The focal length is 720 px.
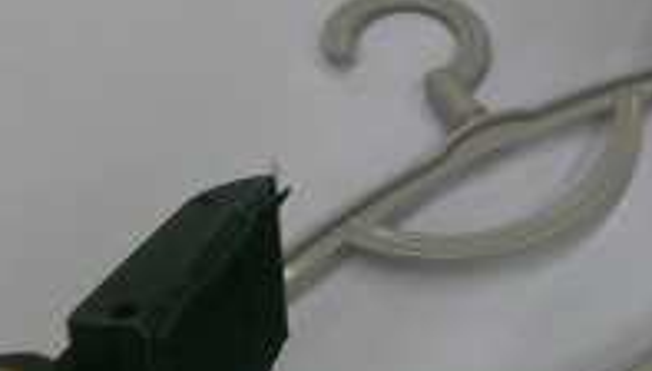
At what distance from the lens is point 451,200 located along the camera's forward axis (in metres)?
0.246

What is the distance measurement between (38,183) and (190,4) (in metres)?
0.094

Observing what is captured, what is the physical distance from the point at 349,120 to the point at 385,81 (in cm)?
2.3

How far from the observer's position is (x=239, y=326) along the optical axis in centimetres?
8.6

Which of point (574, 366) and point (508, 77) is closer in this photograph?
point (574, 366)

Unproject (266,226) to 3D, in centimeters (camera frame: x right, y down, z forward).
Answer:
(-0.7, 0.5, 9.3)

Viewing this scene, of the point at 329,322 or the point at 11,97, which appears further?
the point at 11,97

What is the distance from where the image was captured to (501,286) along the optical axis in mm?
226

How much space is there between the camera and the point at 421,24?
29.1 centimetres

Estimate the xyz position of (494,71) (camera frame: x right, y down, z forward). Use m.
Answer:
(0.066, -0.045, 0.274)

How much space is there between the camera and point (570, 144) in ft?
0.827

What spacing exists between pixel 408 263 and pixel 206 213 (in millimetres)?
152

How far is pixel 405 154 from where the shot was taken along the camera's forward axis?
0.258 metres

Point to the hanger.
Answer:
[511,170]

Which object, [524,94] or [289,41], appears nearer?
[524,94]

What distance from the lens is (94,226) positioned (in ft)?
0.840

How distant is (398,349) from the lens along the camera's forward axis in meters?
0.220
